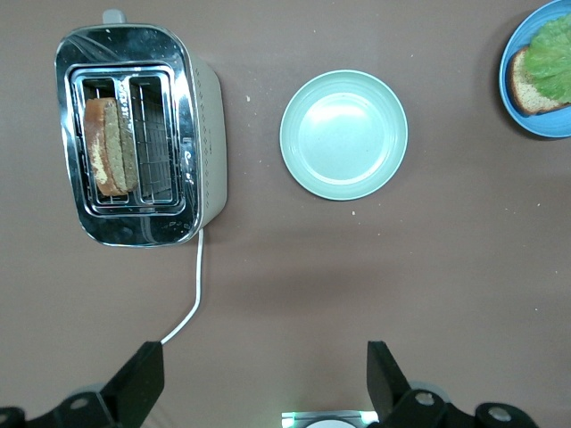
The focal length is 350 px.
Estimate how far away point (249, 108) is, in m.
0.552
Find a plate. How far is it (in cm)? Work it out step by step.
Location: (343, 131)
Edge pixels: (343, 69), (343, 200)
Apparent span = 200 − 69 = 131 px
True span ≈ 19.9 cm
Distance from the camera = focal length × true span / apparent span = 350 × 19.9 / 131 = 53.2 cm
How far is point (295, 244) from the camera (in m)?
0.596
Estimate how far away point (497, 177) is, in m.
0.569
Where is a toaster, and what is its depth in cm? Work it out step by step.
Location: (137, 64)
Edge pixels: (131, 24), (155, 245)
Apparent span = √((155 − 131)² + (245 − 24)²) = 222 px
True span ≈ 24.2 cm
Distance from the camera = focal length × true span / apparent span = 350 × 24.2 / 222 = 38.2 cm
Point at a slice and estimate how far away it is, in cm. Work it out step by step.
Location: (530, 102)
Edge pixels: (510, 60), (546, 111)
Apparent span = √((546 − 510)² + (111 − 60)²) = 62 px
True span ≈ 9.8 cm
Distance from the camera = focal length × true span / apparent span = 350 × 9.8 / 62 = 55.3 cm
